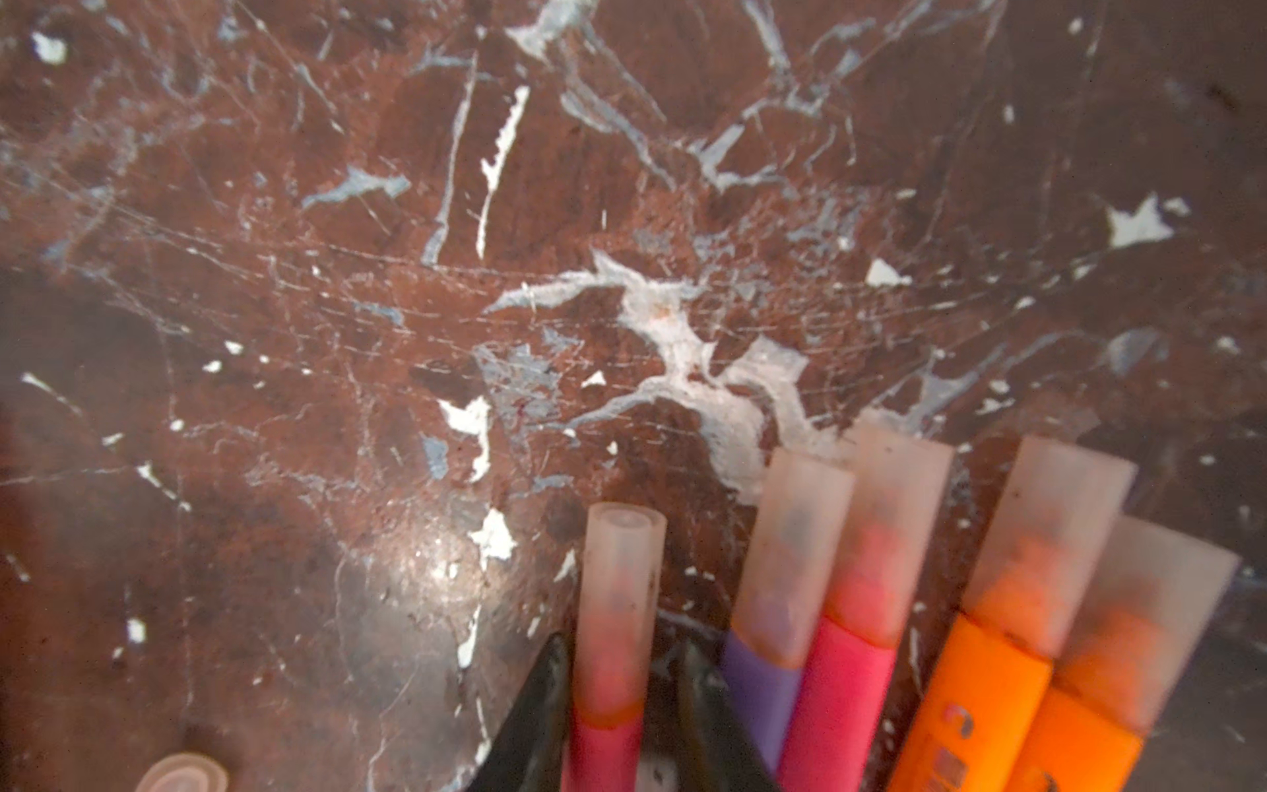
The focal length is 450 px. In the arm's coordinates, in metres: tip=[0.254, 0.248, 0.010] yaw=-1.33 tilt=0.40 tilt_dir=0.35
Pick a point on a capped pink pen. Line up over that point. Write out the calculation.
Capped pink pen: at (608, 741)
Where the gripper would land: (611, 654)
Error right in the picture ≈ 0.000 m
Error up in the picture ≈ -0.009 m
Picture right, in the arm's axes = (cos(yaw), sin(yaw)) = (cos(-1.33), sin(-1.33)) = (0.238, -0.971)
Picture up, in the arm's axes = (-sin(yaw), cos(yaw)) = (0.971, 0.238)
Move = error right × picture right + error up × picture up = 0.000 × (0.238, -0.971) + (-0.009) × (0.971, 0.238) = (-0.009, -0.002) m
New position = tip + move = (0.254, 0.248) + (-0.009, -0.002) = (0.245, 0.246) m
Length of the move = √((-0.009)² + (-0.002)²) = 0.009 m
Already lined up (within 0.02 m)? 0.009 < 0.02, so yes
